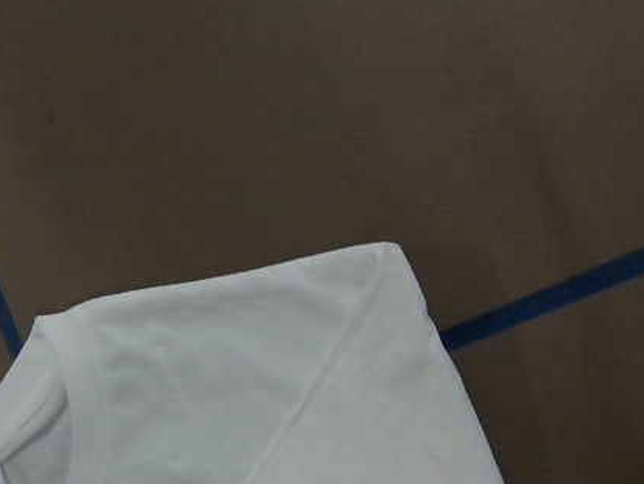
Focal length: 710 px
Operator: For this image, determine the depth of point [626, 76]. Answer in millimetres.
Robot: Roughly 312 millimetres.
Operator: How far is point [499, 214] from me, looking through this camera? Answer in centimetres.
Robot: Its depth is about 32.2 centimetres.
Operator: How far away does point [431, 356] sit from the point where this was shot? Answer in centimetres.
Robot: Looks like 32.2 centimetres.
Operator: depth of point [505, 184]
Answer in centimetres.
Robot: The camera is 32.1 centimetres from point [505, 184].
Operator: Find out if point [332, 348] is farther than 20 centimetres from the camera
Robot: Yes.
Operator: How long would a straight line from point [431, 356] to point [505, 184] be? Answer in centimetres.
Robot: 8.2 centimetres
